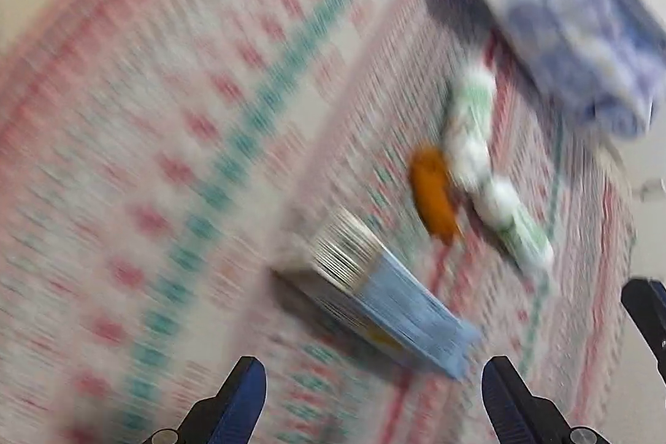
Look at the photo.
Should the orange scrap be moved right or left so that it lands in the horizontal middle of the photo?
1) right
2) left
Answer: 2)
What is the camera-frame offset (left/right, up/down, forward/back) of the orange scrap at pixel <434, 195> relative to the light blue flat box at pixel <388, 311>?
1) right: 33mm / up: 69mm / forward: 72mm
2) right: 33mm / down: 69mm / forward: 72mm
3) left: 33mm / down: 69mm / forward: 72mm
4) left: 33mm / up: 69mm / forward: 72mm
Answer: 1)
